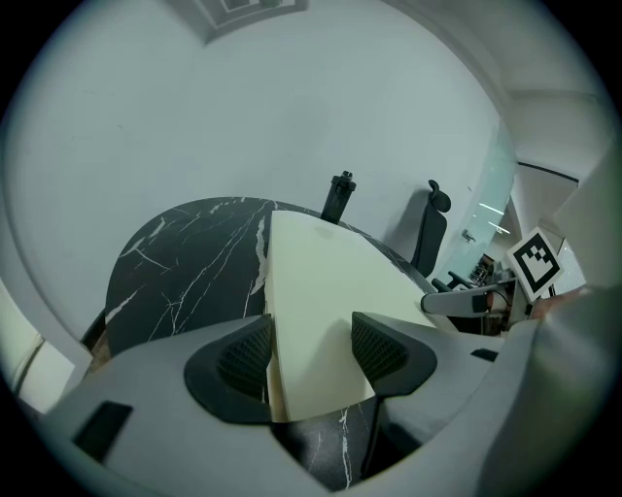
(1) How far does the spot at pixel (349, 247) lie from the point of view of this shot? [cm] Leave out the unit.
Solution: 21
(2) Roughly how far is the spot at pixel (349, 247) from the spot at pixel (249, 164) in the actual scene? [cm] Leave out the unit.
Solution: 84
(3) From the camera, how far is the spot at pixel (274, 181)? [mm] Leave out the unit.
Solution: 817
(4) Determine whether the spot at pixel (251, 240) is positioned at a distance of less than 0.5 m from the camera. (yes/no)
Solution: Yes.
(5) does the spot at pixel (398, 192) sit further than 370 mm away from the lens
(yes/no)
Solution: Yes.
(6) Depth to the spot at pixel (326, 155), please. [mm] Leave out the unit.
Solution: 779
